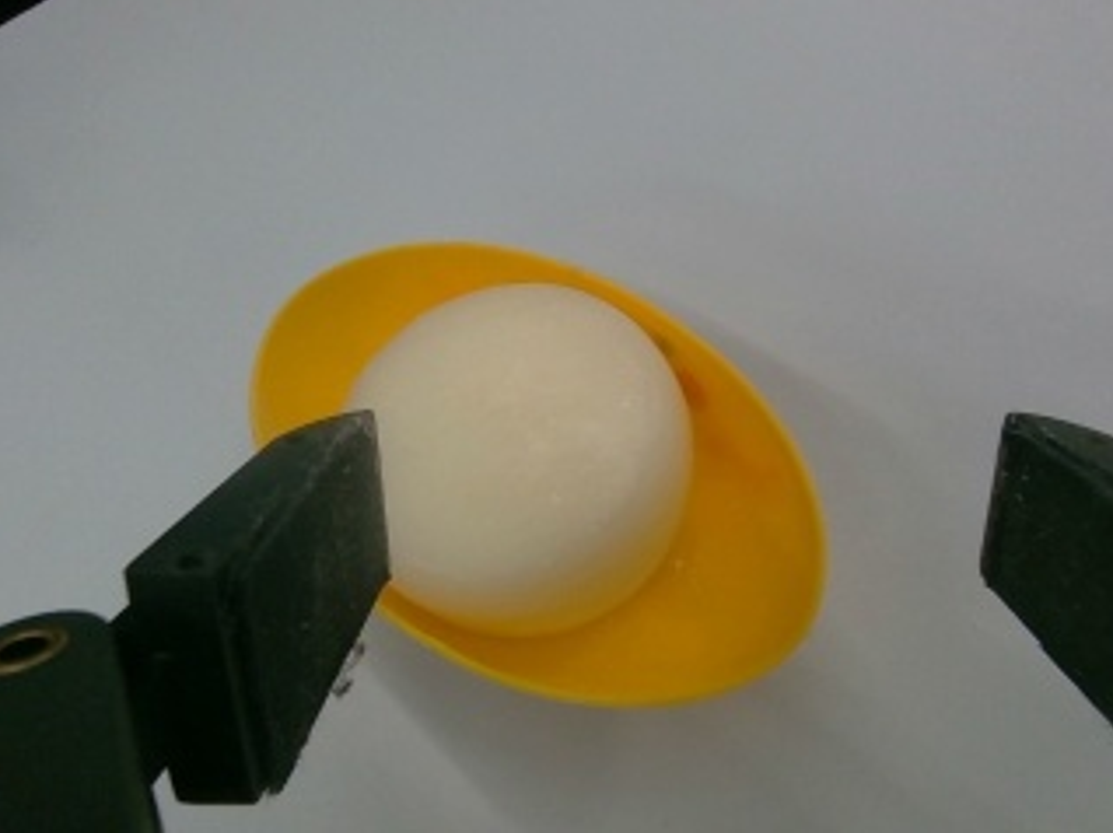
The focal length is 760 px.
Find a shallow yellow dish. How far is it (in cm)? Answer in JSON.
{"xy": [722, 614], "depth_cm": 14.1}
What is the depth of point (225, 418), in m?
0.226
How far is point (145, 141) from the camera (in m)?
0.309
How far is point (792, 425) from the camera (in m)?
0.193
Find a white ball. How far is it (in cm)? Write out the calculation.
Location: (519, 393)
Edges: (490, 288), (571, 625)
Span in pixels = sqrt((571 - 490)^2 + (625 - 288)^2) = 347 px
Physical span ≈ 6.5 cm
Distance = focal length * physical span / span in pixels = 760 * 6.5 / 347 = 14.2 cm
